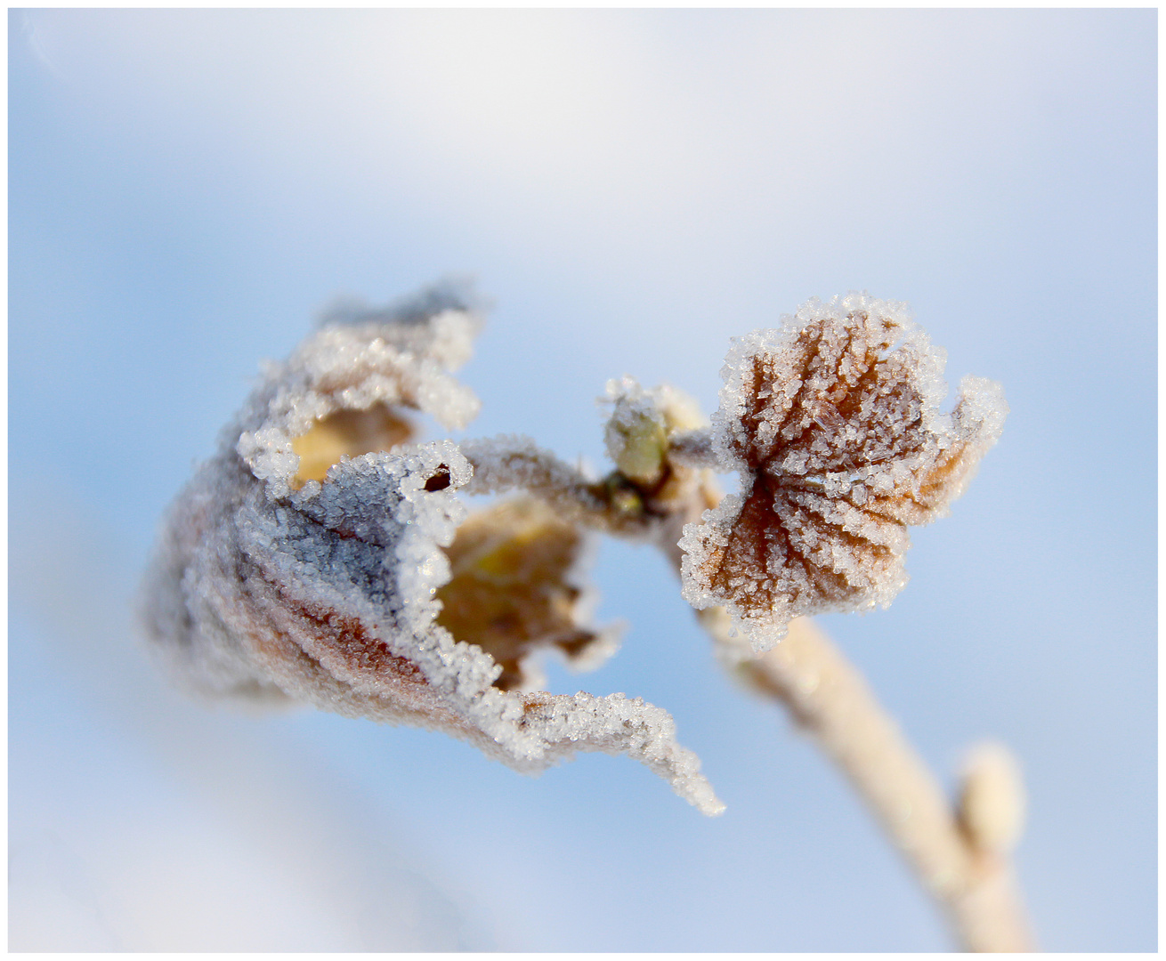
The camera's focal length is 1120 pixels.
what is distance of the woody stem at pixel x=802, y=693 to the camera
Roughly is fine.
About 6 centimetres.

